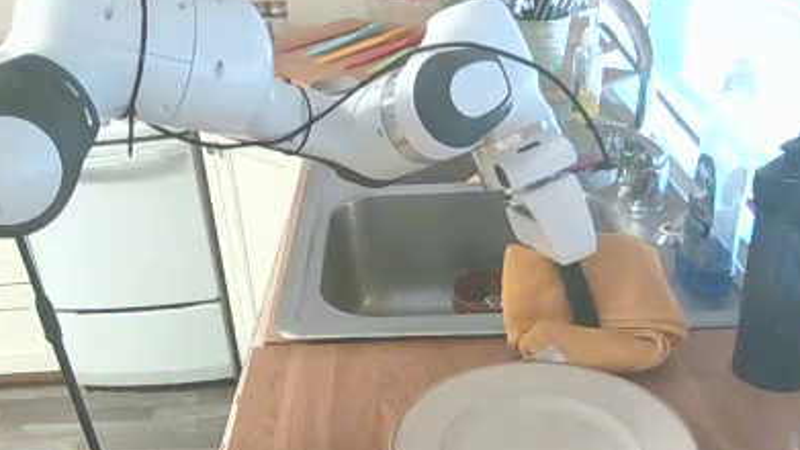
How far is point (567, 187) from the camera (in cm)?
71.4
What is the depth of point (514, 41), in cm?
74.1
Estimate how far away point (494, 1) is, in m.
0.741
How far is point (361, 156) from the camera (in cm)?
77.4
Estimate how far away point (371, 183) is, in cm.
81.1
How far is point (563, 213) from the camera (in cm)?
71.4
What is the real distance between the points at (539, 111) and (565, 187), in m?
0.089
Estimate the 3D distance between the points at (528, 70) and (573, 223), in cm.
15.5
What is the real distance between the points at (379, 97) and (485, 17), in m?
0.121
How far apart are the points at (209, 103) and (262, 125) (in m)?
0.119
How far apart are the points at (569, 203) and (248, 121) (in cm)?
29.6
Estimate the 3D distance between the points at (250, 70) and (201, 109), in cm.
4.6
